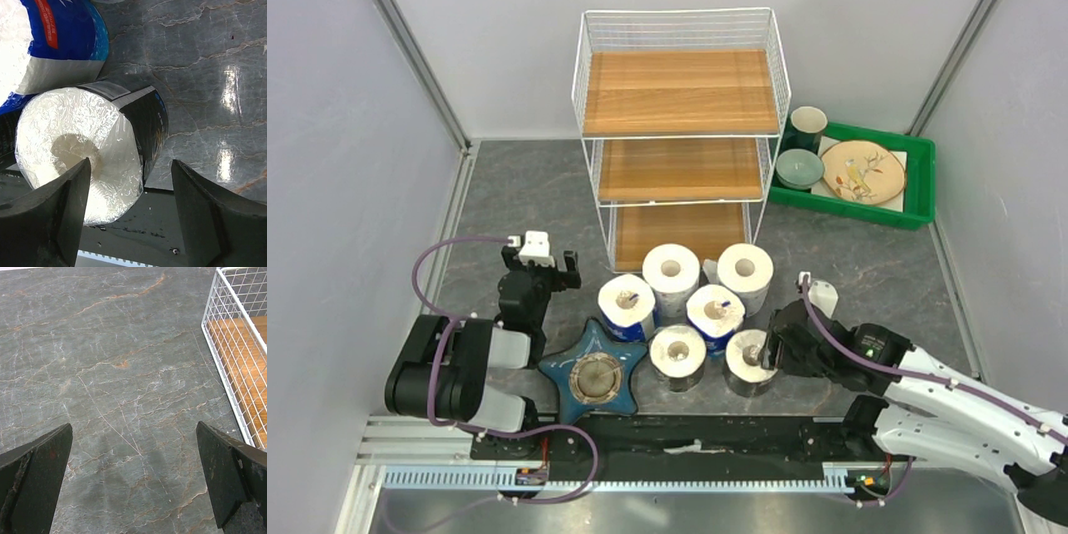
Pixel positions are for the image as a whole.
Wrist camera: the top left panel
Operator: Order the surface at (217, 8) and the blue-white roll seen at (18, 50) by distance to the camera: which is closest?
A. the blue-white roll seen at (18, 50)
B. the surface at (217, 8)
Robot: A
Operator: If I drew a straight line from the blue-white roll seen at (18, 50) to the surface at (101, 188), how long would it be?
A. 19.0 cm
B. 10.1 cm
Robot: B
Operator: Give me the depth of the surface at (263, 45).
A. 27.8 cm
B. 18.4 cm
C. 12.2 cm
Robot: B
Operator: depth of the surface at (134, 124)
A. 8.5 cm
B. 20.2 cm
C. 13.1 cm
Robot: C
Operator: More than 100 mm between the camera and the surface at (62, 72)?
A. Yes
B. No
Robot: A
